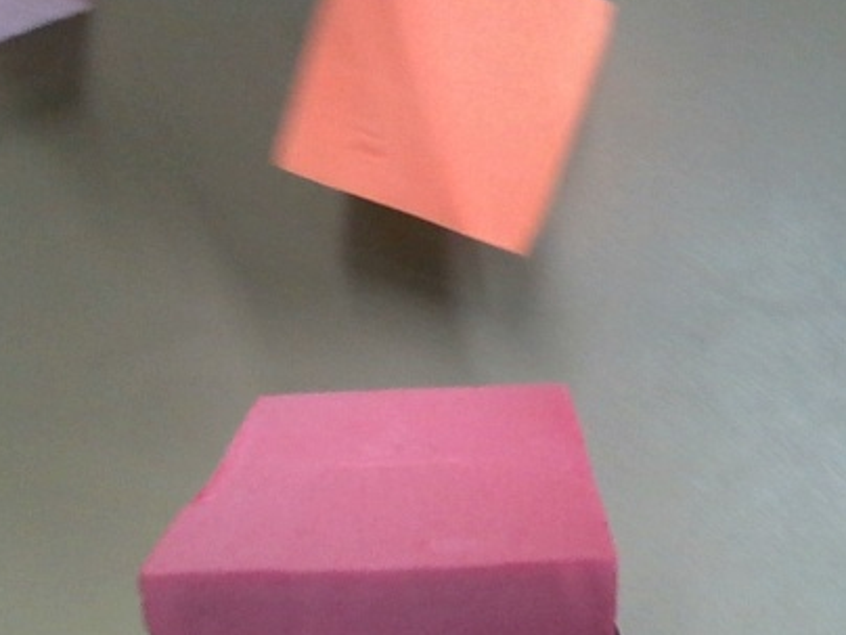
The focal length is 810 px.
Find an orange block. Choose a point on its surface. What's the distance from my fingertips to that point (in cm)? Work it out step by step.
Where the fingertips would meet: pixel (420, 619), depth: about 16.4 cm
Orange block: pixel (449, 68), depth: about 17.8 cm
Ahead = object depth - fingertip depth = 17.8 - 16.4 = 1.4 cm
Right of the fingertips: about 0.5 cm
Down from the fingertips: about -11.6 cm
Straight-line distance = sqrt(ahead^2 + right^2 + down^2) = sqrt(1.4^2 + 0.5^2 + (-11.6)^2) = 11.7 cm
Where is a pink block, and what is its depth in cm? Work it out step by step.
Position in the image: (377, 602)
Edges: (145, 604), (614, 604)
Size in pixels = 614 - 145 = 469 px
Real size: about 5.8 cm
Distance = focal length * real size / size in pixels = 810 * 5.8 / 469 = 10.0 cm
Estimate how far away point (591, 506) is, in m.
0.110
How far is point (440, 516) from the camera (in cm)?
10.7
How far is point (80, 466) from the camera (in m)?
0.283
